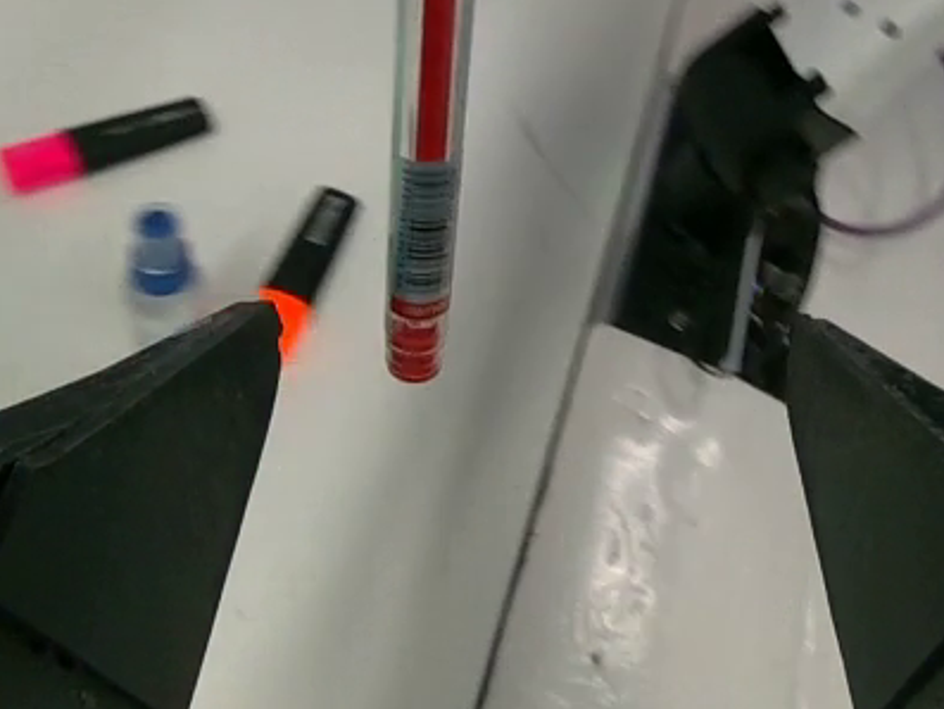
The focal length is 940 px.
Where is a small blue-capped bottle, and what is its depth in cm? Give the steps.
Pixel: (165, 289)
Opposite edges: (128, 281), (195, 266)
Size in the image = √((195 - 128)² + (281 - 266)²) = 69 px
Actual size ≈ 2.5 cm
Depth = focal length · actual size / size in the image = 940 · 2.5 / 69 = 34.1 cm
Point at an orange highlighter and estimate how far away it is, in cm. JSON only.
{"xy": [307, 260], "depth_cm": 48.0}
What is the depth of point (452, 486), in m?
0.456
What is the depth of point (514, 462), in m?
0.472
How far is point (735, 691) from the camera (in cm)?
44.3
